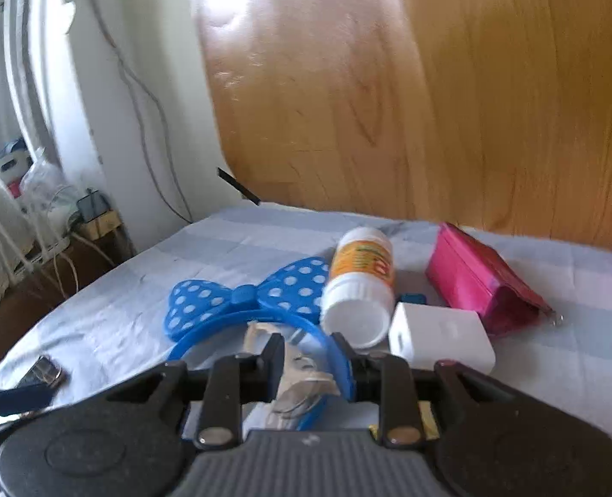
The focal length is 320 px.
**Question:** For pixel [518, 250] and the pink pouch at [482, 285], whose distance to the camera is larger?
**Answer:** Pixel [518, 250].

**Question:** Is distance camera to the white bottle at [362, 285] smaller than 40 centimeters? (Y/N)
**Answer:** Y.

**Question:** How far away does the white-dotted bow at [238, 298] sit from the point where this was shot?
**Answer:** About 24.7 centimeters.

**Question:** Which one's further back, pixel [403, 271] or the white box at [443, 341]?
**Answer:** Pixel [403, 271].

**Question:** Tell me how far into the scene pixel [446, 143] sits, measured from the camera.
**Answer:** About 29.8 centimeters.

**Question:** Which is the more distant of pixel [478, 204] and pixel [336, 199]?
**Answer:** Pixel [336, 199].

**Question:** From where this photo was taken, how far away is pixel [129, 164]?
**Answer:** About 57.3 centimeters.

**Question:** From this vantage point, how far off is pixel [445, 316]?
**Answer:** About 15.9 centimeters.

